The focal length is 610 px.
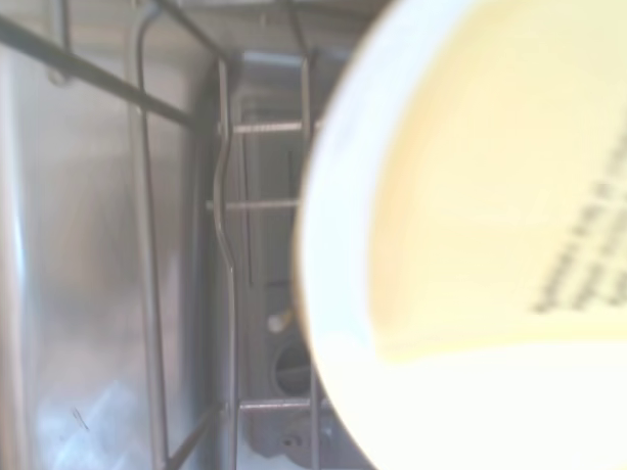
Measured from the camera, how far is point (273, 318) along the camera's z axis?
0.357 meters

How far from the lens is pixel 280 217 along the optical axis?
1.160 feet

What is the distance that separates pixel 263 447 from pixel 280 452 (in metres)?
0.011

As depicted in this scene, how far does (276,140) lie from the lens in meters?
0.352

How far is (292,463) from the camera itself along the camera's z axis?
361 millimetres

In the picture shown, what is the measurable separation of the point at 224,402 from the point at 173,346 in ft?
0.169

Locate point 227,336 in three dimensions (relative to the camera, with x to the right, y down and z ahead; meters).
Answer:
(-0.049, 0.059, 0.354)

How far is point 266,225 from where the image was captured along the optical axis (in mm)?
352

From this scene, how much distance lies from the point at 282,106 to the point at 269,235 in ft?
0.244

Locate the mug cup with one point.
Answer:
(493, 244)

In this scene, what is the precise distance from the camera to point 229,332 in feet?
1.160

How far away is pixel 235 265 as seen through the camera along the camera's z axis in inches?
13.82

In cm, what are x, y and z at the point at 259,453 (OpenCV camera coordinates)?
(-3.2, 12.8, 36.1)

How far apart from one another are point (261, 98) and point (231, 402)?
17.5 centimetres

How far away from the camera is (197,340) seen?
339 mm
